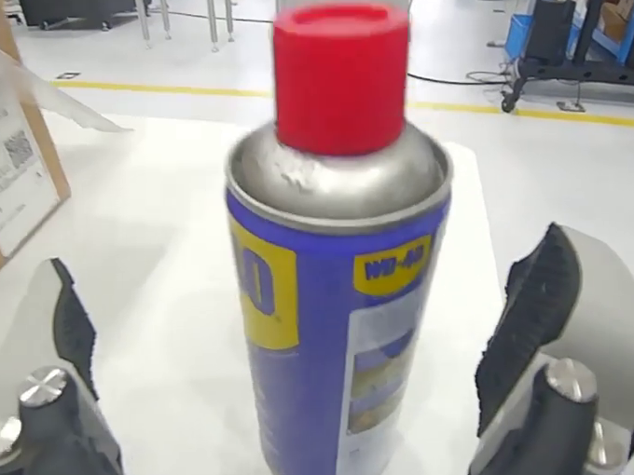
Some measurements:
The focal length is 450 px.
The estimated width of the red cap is 1.2 inches.
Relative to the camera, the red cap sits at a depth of 3.7 inches.
